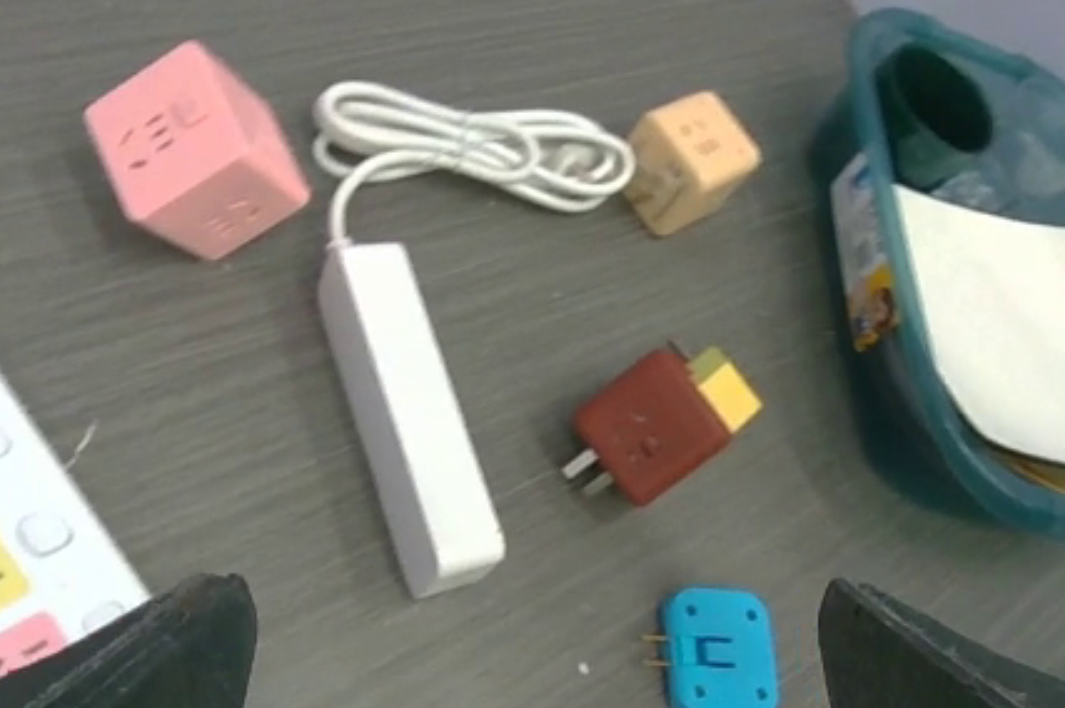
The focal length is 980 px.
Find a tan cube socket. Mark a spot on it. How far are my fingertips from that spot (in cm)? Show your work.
Where the fingertips would meet: at (536, 599), depth ≈ 14.9 cm
Tan cube socket: at (697, 163), depth ≈ 54.4 cm
Ahead = object depth - fingertip depth = 54.4 - 14.9 = 39.5 cm
Right of the fingertips ≈ 8.0 cm
Down from the fingertips ≈ -19.4 cm
Total distance = √(ahead² + right² + down²) = √(39.5² + 8.0² + (-19.4)²) = 44.7 cm
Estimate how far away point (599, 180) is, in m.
0.551
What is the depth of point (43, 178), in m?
0.439
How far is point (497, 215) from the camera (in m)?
0.545
